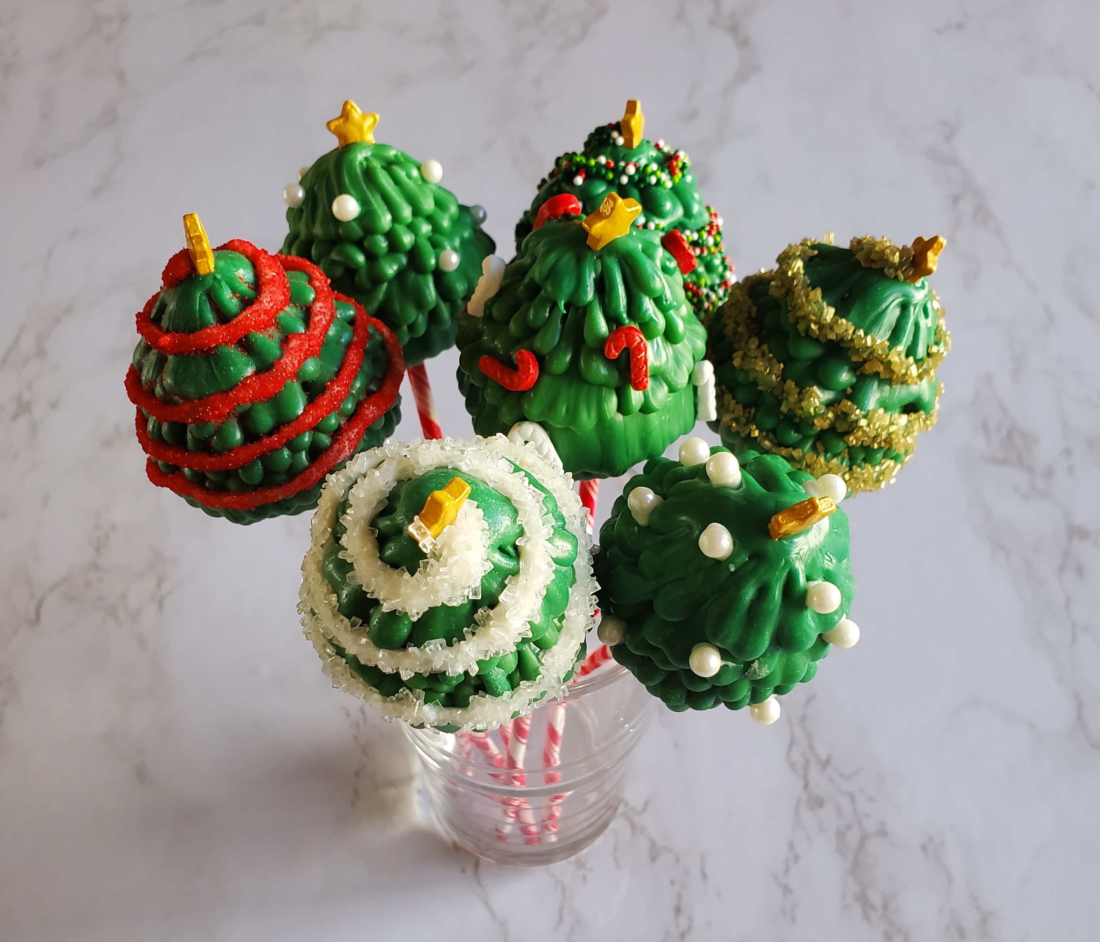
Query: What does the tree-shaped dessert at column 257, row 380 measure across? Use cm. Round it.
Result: 4 centimeters
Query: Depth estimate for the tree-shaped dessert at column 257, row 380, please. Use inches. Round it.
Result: 10 inches
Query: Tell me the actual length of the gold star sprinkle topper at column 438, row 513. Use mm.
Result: 11 millimeters
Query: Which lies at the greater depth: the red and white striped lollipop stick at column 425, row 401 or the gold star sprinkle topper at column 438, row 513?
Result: the red and white striped lollipop stick
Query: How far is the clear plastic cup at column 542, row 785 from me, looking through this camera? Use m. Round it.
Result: 0.32 meters
